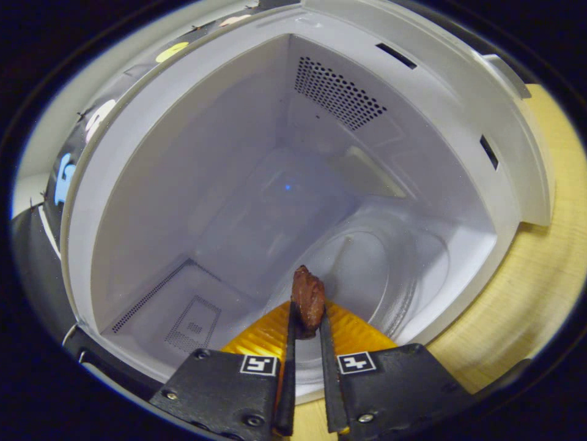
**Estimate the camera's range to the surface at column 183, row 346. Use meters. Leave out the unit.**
0.170

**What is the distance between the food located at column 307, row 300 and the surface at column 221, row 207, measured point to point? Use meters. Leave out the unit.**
0.234

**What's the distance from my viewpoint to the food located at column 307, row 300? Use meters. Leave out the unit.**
0.119

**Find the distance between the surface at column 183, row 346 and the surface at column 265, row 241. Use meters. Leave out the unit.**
0.231

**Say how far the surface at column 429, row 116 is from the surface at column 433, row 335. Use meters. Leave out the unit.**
0.163

